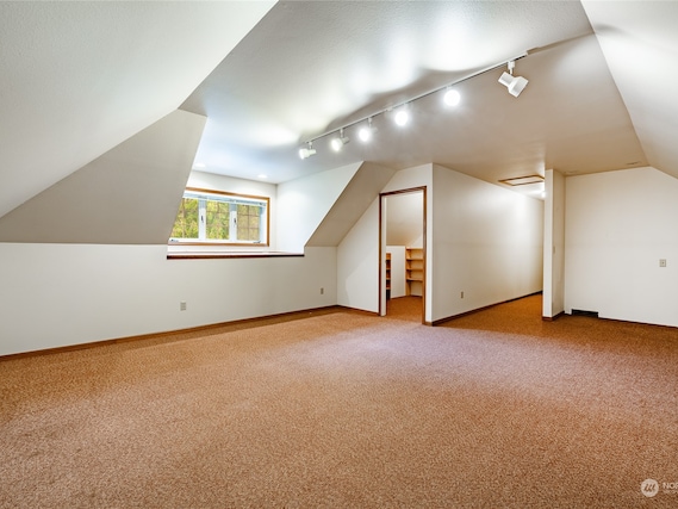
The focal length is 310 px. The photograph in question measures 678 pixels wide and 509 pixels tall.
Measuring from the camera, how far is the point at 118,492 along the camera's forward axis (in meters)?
1.45

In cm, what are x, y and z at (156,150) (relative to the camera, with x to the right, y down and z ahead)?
(-179, -102, 312)

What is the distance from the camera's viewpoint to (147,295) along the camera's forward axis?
3935 mm

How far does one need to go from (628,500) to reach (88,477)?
2511 millimetres

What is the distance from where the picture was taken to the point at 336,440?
1815 mm

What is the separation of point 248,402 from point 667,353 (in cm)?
427

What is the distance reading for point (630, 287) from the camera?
464cm

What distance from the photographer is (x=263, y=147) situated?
388 cm

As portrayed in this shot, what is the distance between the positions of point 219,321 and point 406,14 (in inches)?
165

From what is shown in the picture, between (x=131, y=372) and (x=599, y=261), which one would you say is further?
(x=599, y=261)

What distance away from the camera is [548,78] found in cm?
217

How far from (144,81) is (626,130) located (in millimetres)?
4210

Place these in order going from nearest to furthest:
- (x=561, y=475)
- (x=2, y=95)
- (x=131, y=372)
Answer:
(x=2, y=95) → (x=561, y=475) → (x=131, y=372)

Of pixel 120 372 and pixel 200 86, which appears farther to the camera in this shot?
pixel 120 372

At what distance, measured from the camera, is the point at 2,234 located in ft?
10.2

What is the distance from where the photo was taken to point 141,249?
3900 millimetres

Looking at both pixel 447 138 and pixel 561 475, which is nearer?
pixel 561 475

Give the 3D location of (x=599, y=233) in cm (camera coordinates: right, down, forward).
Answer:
(424, -35, 494)

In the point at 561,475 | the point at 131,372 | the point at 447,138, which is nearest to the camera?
the point at 561,475

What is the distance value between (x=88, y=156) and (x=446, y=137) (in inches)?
135

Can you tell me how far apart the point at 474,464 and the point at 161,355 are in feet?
10.0

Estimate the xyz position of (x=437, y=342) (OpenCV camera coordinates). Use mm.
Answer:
(1191, 1055, 3702)

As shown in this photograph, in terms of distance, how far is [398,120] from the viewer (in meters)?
2.74
